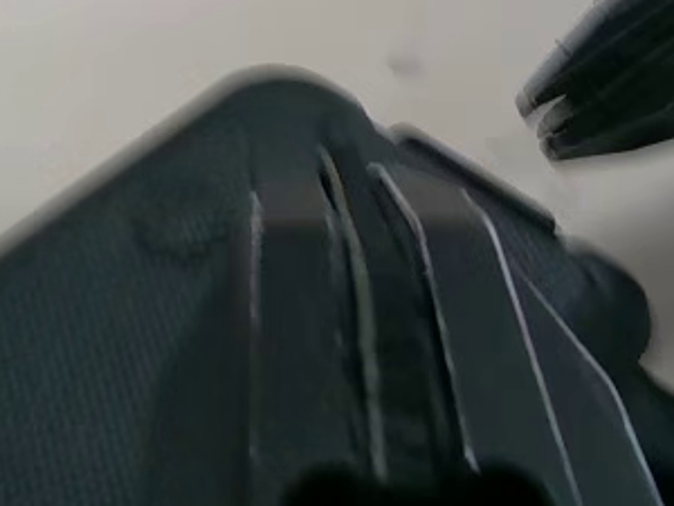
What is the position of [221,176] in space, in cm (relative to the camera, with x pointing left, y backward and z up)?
(1.6, -11.9, 1.0)

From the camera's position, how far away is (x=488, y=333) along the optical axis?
0.063 meters

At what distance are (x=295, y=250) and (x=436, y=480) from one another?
0.021 m

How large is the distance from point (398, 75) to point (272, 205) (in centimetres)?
12.3

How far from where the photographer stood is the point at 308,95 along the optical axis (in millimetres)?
119

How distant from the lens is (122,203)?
0.409ft

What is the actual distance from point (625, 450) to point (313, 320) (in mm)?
23

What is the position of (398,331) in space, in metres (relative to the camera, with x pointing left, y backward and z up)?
(-0.004, -0.064, -0.006)

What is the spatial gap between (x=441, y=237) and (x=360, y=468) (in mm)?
22

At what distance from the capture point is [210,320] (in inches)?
2.61

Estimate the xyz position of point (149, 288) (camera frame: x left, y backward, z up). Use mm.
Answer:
(24, -113, -5)

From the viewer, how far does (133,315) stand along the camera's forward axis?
11.0cm

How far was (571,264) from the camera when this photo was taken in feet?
0.360

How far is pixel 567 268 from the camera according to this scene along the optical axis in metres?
0.108

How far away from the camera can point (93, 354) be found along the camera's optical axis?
0.347ft

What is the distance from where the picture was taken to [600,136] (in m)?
0.135
